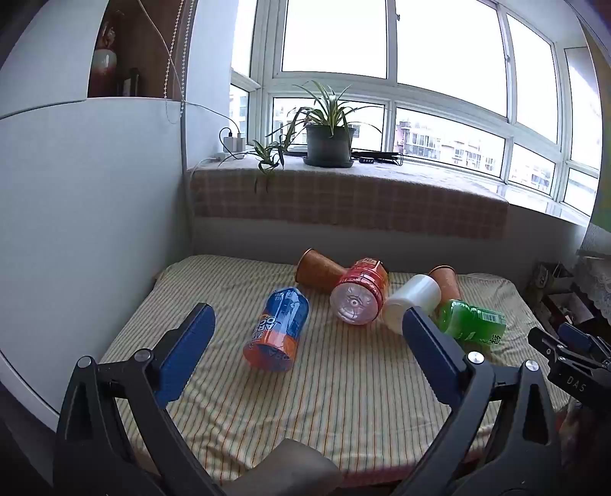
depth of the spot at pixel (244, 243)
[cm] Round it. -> 63 cm
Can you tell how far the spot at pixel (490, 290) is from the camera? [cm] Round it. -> 41 cm
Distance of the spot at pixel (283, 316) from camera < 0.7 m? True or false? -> true
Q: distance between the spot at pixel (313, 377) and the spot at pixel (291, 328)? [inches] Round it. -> 3 in
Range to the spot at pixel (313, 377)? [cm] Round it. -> 27 cm
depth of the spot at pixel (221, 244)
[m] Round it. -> 0.64 m
